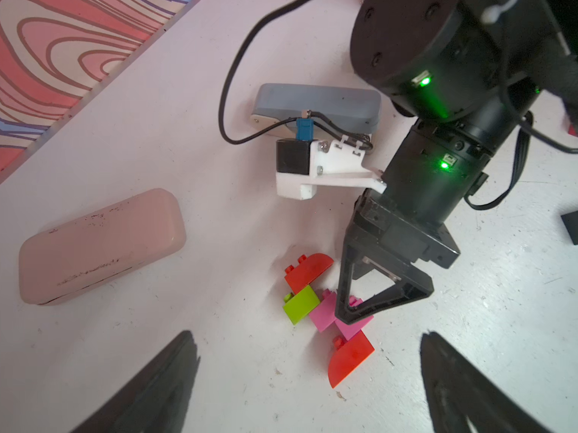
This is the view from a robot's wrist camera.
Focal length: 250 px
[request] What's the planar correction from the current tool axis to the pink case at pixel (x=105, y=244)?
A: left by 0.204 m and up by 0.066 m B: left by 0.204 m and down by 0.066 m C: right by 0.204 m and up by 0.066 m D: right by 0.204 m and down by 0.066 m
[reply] B: left by 0.204 m and down by 0.066 m
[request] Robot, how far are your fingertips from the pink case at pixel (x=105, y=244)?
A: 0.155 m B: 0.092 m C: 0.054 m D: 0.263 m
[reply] D: 0.263 m
